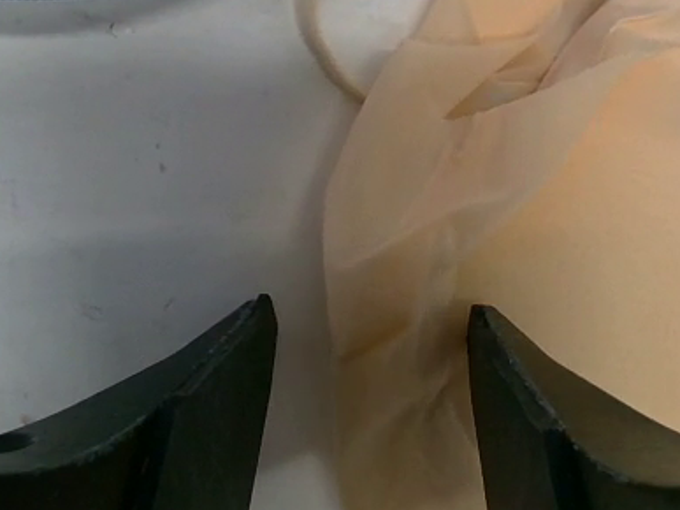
Input: Quick one: depth of pixel (638, 115)? Use a full sentence.
Output: The camera sees pixel (638, 115) at a depth of 15.3 centimetres.
Input: Quick one: depth of pixel (447, 182)? Use a full sentence.
Output: The camera sees pixel (447, 182) at a depth of 14.4 centimetres.
Input: Quick one: depth of pixel (355, 284)? Use a full sentence.
Output: The camera sees pixel (355, 284) at a depth of 14.5 centimetres.
Input: Quick one: depth of pixel (464, 108)? Use a full sentence.
Output: The camera sees pixel (464, 108) at a depth of 15.1 centimetres.
Input: Quick one: depth of pixel (174, 401)? Use a full sentence.
Output: The camera sees pixel (174, 401) at a depth of 9.3 centimetres.
Input: Quick one: depth of pixel (582, 245)? Use a full sentence.
Output: The camera sees pixel (582, 245) at a depth of 14.8 centimetres.
Input: depth from camera for pixel (2, 276)
Use a full sentence.
Output: Pixel (2, 276) lies at roughly 13.0 centimetres from the camera.
